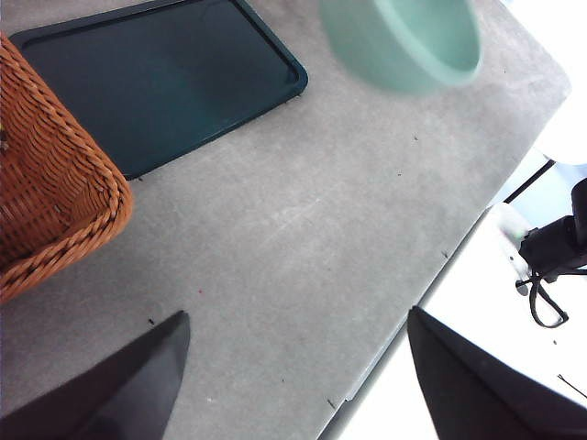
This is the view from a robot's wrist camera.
The camera sees the spot at (x=462, y=252) at a depth of 48.6 cm.
Out of the spot at (x=151, y=176) and the spot at (x=500, y=48), closest to the camera is the spot at (x=151, y=176).
The spot at (x=265, y=307) lies at a distance from the spot at (x=151, y=176) of about 15.1 cm.
The spot at (x=466, y=384) is at a depth of 8.6 cm.
The depth of the spot at (x=265, y=307) is 35.6 cm.
Between the spot at (x=122, y=388) and the spot at (x=99, y=108), the one lying at greater depth is the spot at (x=99, y=108).
